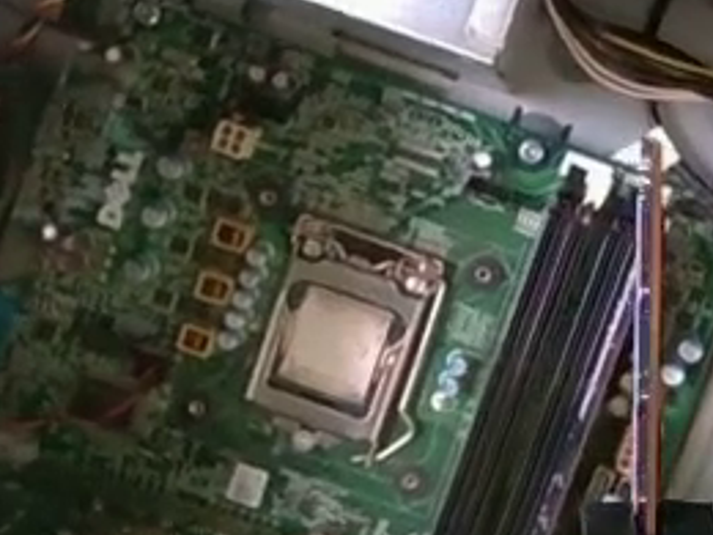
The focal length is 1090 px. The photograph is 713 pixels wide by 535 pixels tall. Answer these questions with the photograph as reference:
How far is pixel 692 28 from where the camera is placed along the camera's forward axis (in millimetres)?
347

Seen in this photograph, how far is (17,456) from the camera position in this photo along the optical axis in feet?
1.274

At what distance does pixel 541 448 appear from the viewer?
357mm

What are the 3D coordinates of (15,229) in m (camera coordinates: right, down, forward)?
(-0.110, -0.013, 0.383)

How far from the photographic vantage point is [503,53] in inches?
8.39

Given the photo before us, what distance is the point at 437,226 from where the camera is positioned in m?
0.361

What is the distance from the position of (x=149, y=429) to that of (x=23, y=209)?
3.29 inches

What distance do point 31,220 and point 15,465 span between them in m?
0.080

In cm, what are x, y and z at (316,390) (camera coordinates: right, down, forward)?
(-1.2, 4.1, 36.9)

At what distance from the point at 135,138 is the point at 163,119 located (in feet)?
0.036

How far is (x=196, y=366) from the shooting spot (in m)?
0.380

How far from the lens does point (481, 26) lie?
0.211 meters

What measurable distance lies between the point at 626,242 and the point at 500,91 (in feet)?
0.216

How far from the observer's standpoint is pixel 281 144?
0.365 meters

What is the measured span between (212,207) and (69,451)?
0.318 ft

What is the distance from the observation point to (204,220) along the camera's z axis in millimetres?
372

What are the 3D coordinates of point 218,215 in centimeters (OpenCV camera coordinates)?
(-4.4, -1.7, 37.1)

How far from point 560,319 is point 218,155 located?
125 mm
